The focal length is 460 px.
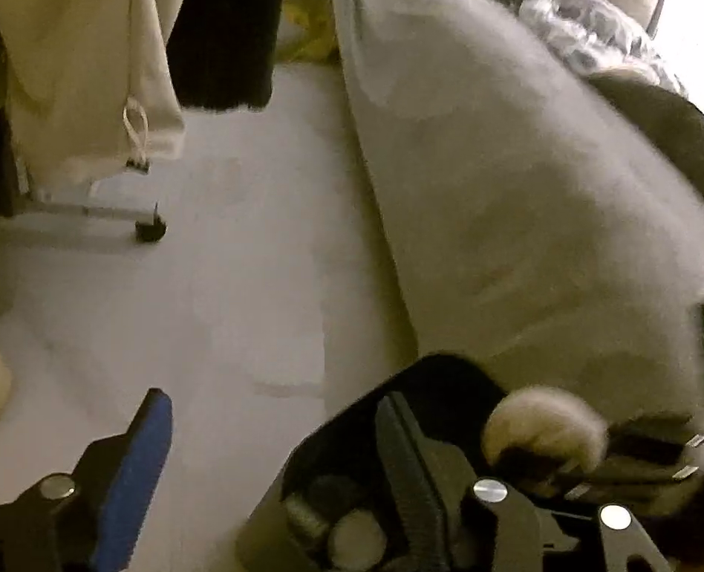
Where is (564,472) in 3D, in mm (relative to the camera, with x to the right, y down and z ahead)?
(108, 90, 195)

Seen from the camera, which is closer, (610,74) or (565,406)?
(565,406)

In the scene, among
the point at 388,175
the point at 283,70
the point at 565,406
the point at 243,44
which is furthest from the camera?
the point at 283,70

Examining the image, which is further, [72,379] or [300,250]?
[300,250]

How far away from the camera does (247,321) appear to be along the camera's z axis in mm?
659

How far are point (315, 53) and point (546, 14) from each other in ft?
2.454

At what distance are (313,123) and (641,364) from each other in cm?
94.5

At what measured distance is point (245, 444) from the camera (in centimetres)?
54.4

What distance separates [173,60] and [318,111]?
28.65 inches

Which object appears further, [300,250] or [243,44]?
[300,250]

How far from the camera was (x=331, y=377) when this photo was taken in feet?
2.134

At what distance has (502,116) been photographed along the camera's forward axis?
1.751 feet

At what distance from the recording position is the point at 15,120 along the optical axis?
0.322 m

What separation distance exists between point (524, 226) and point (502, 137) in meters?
0.136

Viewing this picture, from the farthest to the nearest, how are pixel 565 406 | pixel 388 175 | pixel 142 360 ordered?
pixel 388 175, pixel 142 360, pixel 565 406

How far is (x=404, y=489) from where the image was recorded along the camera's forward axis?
94 mm

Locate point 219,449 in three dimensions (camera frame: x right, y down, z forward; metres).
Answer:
(-0.160, 0.206, 0.527)

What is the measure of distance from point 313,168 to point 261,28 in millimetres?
516

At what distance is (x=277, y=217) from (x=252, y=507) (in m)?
0.507

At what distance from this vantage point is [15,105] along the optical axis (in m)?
0.314

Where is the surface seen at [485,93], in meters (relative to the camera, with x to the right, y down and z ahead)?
(0.193, -0.262, 0.574)

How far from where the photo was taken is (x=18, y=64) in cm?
27.2

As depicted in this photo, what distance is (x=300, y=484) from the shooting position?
0.508m
